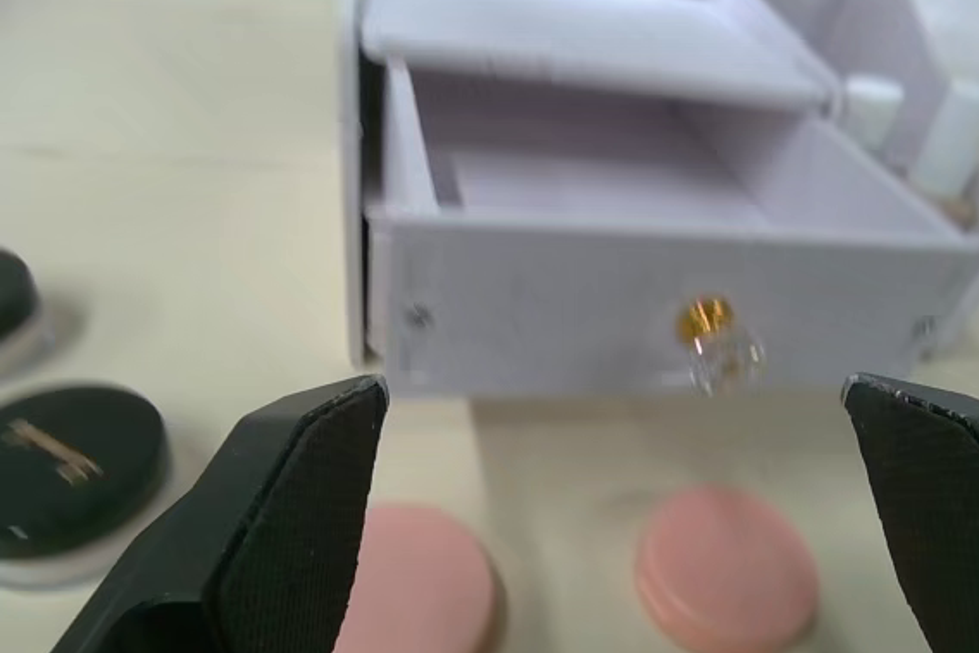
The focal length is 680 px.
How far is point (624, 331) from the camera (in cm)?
16.6
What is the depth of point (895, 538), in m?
0.088
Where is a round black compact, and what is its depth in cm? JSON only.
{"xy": [87, 447], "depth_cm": 18.5}
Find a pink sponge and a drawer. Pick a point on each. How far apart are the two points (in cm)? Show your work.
Pink sponge: at (726, 574), depth ≈ 20.0 cm
Drawer: at (511, 264), depth ≈ 14.7 cm
Difference in the image plane ≈ 10.6 cm
Depth difference = 20.0 - 14.7 = 5.3 cm
Distance = √(difference in the image plane² + depth difference²) = √(10.6² + 5.3²) = 11.9 cm
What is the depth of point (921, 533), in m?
0.081
